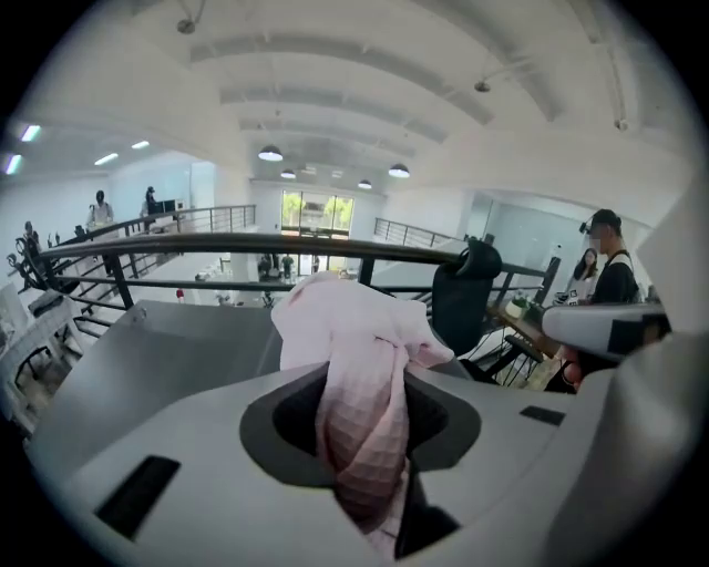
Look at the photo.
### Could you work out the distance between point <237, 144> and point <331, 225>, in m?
4.388 meters.

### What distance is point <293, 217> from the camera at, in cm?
620.9 centimeters.

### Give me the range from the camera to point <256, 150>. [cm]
432.7 centimeters.

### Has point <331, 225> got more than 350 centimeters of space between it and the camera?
Yes.

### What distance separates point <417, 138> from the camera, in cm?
374.0 centimeters.

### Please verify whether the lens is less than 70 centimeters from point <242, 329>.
Yes.

